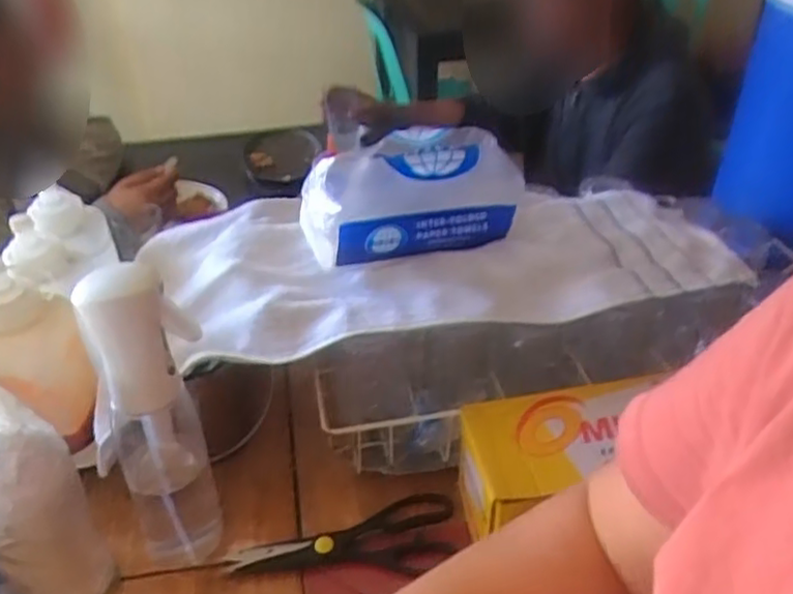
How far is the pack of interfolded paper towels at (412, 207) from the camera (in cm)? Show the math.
Opposite edges: (299, 212), (524, 179)
Actual size ≈ 22.6 cm
Size in pixels = √((524 - 299)² + (212 - 179)²) = 227 px
Focal length ≈ 720 px
Distance = focal length · actual size / size in pixels = 720 · 22.6 / 227 = 71.7 cm
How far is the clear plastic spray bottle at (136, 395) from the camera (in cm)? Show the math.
Opposite edges: (127, 261), (175, 564)
Actual size ≈ 24.6 cm
Size in pixels = √((175 - 127)² + (564 - 261)²) = 307 px
Distance = focal length · actual size / size in pixels = 720 · 24.6 / 307 = 57.7 cm
